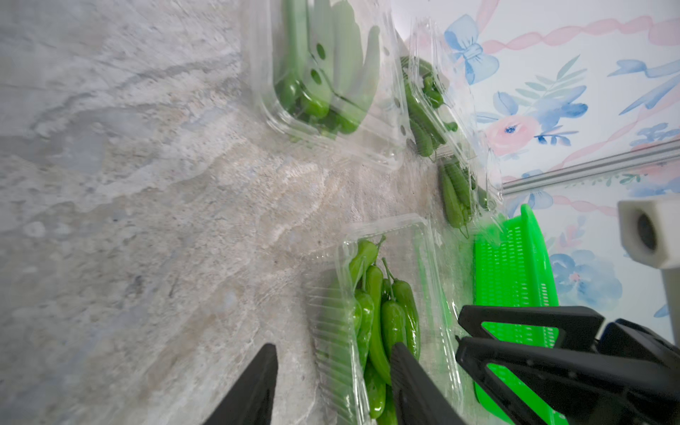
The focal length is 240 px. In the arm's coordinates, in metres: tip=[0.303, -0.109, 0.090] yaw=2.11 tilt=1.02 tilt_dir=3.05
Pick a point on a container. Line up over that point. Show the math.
Container: at (327, 84)
Where the gripper would land: (250, 330)
Gap right in the image: about -0.007 m, after correcting for the viewing angle (in raw pixels, the point is right of the landing spot)
Gap up in the image: about 0.119 m
Image right, in the arm's axes = (cos(yaw), sin(yaw)) = (cos(2.11), sin(2.11)) = (-0.513, 0.858)
Image up, in the arm's axes = (-sin(yaw), cos(yaw)) = (-0.858, -0.513)
Move = gap right * image right + gap up * image up = -0.007 * (-0.513, 0.858) + 0.119 * (-0.858, -0.513) = (-0.099, -0.067) m
Goal = tip + move = (0.303, -0.109) + (-0.099, -0.067) = (0.204, -0.176) m
Distance to move = sqrt((-0.099)^2 + (-0.067)^2) = 0.120 m
Lined up before moving (within 0.02 m)? 0.120 >= 0.02, so no
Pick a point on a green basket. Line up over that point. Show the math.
Green basket: at (513, 279)
Where the gripper would land: (250, 330)
Gap right in the image: about 0.419 m
Gap up in the image: about 0.040 m
Image right, in the arm's axes = (cos(yaw), sin(yaw)) = (cos(2.11), sin(2.11)) = (-0.513, 0.858)
Image up, in the arm's axes = (-sin(yaw), cos(yaw)) = (-0.858, -0.513)
Move = gap right * image right + gap up * image up = 0.419 * (-0.513, 0.858) + 0.040 * (-0.858, -0.513) = (-0.249, 0.339) m
Goal = tip + move = (0.303, -0.109) + (-0.249, 0.339) = (0.054, 0.230) m
Distance to move = sqrt((-0.249)^2 + 0.339^2) = 0.421 m
Lined up before moving (within 0.02 m)? 0.421 >= 0.02, so no
